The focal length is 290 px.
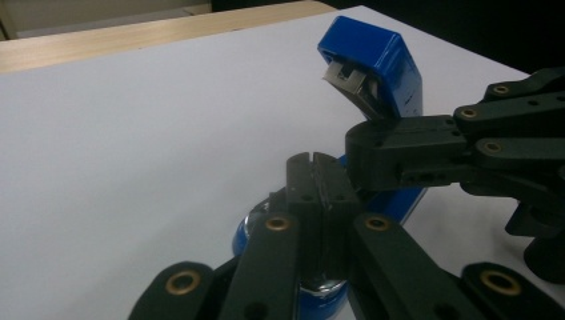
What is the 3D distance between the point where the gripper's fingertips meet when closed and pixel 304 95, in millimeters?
151

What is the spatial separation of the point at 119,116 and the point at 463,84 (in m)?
0.356

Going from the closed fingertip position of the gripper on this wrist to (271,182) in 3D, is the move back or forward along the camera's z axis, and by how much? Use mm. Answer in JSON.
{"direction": "forward", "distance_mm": 60}

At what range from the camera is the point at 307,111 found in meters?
0.234

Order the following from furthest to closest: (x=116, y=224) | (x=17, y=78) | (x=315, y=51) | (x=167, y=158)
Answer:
1. (x=315, y=51)
2. (x=17, y=78)
3. (x=167, y=158)
4. (x=116, y=224)

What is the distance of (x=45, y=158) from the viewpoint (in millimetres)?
154

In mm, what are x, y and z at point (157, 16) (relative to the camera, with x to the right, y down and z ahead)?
(-610, -706, 1416)

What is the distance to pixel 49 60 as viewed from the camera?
10.09 inches

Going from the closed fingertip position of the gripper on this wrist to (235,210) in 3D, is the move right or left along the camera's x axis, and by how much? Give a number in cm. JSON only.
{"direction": "left", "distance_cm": 3.5}

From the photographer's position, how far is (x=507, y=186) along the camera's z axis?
95 millimetres

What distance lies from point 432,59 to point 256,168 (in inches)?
12.75

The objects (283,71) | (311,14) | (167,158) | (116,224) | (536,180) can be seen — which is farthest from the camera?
(311,14)

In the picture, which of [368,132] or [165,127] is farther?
[165,127]

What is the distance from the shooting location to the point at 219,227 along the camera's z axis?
0.144 metres

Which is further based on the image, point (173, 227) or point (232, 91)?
point (232, 91)

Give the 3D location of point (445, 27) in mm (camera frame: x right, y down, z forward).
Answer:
(376, -302, 654)

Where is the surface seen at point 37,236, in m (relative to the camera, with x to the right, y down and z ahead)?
(-0.106, 0.034, 0.124)

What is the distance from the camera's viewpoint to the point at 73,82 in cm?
20.5

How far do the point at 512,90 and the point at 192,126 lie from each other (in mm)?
172

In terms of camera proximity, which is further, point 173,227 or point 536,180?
point 173,227

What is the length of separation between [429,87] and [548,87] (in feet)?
0.706

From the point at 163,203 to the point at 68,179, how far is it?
51 mm

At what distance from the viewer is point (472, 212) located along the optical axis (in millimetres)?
186

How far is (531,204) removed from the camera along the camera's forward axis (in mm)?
95

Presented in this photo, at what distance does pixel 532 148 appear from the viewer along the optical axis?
0.092 metres

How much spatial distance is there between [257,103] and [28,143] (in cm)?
14.5

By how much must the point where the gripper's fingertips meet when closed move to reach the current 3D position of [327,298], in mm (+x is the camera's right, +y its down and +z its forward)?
(8, 49, 3)
